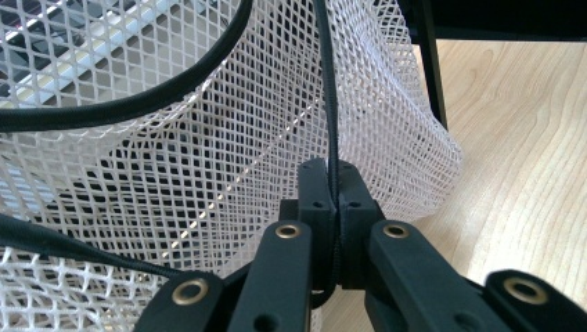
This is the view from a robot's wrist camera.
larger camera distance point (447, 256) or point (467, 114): Point (467, 114).
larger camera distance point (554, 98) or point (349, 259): Point (554, 98).
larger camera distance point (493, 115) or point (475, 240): Point (493, 115).
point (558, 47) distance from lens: 0.356 meters.
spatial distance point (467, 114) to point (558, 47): 0.137 meters.
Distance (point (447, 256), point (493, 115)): 0.177 meters.
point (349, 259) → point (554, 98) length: 0.364 meters.
